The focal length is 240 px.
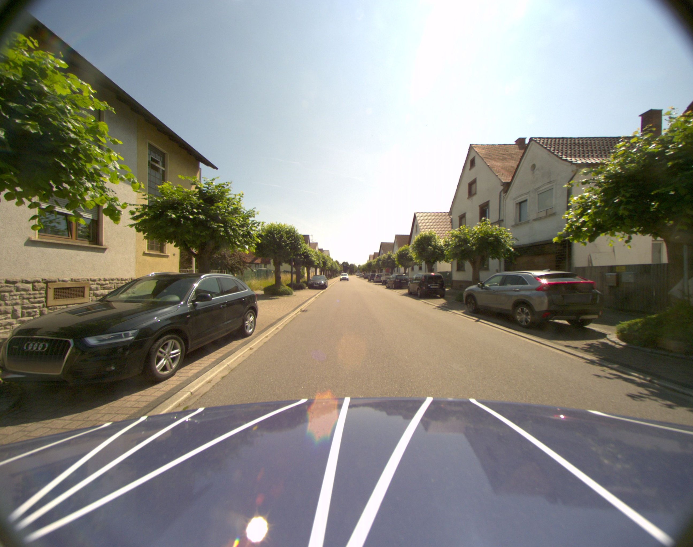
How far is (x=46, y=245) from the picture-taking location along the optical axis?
6468 millimetres

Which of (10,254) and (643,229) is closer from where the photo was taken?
(643,229)

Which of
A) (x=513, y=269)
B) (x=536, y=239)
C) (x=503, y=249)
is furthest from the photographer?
(x=513, y=269)

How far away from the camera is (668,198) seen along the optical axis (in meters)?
4.21

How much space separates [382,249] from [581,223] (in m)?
64.9

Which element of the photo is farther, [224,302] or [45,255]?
[45,255]

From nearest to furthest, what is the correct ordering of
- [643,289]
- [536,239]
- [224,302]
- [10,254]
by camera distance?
[224,302] < [10,254] < [643,289] < [536,239]

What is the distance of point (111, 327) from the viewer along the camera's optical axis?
322 centimetres

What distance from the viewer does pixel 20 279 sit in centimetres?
589

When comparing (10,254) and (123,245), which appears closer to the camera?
(10,254)

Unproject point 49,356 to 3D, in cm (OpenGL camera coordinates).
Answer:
(-336, -90, -274)

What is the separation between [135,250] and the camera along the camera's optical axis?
903cm

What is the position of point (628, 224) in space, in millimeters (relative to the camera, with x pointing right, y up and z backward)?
(6292, 1169, -5463)

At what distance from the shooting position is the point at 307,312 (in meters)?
10.9

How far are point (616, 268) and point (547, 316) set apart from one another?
26.6 feet

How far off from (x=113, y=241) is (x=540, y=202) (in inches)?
746

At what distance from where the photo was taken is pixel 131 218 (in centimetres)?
880

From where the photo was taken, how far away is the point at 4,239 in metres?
5.60

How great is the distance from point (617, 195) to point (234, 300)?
8519mm

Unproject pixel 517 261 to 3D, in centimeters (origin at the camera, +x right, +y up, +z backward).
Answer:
(1035, 92, -1482)

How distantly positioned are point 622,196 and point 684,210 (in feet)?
2.69

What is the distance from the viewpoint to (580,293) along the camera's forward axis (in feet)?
20.9

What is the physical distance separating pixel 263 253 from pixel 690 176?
56.1ft
